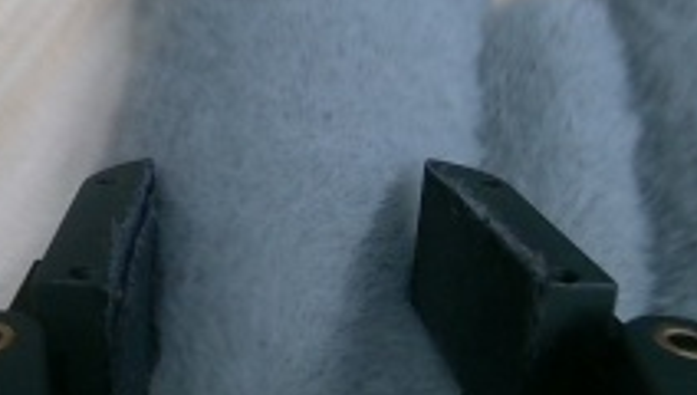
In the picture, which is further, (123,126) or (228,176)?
(123,126)

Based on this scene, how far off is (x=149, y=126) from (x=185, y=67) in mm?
12

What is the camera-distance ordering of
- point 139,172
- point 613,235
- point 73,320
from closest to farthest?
1. point 73,320
2. point 139,172
3. point 613,235

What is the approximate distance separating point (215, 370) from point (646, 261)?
0.076m

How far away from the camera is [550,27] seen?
14.2cm

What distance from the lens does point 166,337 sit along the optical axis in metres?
0.096

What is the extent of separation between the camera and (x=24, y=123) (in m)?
0.138

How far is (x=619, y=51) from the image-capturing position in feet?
0.475

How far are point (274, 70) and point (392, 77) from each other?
0.068 feet

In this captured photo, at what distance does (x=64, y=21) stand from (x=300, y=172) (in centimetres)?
7.8

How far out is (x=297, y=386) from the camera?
94 mm

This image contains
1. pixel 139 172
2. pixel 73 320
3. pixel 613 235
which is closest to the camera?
pixel 73 320

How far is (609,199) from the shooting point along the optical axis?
0.434 ft

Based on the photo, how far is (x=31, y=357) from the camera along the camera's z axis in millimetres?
63

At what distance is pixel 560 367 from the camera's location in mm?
77

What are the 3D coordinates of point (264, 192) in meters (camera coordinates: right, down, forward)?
(-0.013, -0.001, 0.105)

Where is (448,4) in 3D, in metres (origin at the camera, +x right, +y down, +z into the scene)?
(0.019, -0.038, 0.143)

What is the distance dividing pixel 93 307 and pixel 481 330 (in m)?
0.044

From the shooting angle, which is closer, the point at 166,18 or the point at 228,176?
the point at 228,176

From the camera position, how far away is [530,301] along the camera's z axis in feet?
0.250

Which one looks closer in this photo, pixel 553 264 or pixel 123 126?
pixel 553 264

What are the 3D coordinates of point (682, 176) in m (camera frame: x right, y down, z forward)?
(0.055, -0.004, 0.131)

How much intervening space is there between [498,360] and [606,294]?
0.014m
